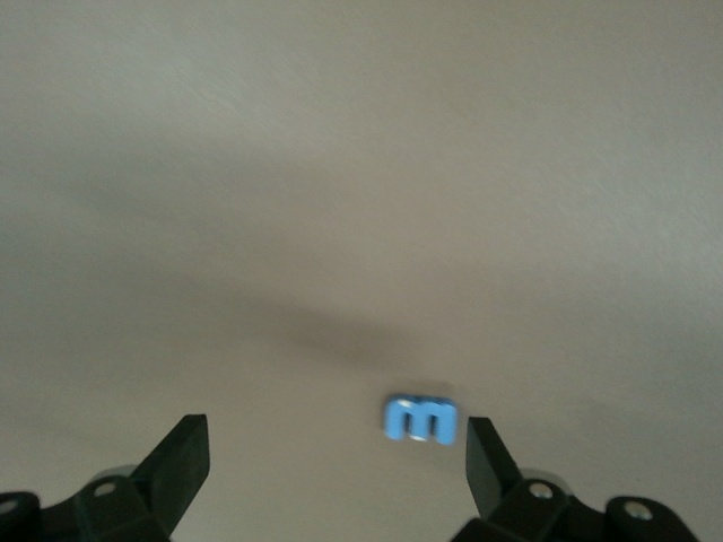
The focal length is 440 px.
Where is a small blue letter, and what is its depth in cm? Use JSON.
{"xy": [408, 411], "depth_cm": 23.8}
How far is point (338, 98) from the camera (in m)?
0.219
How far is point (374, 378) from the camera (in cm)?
24.4
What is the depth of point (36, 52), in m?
0.234
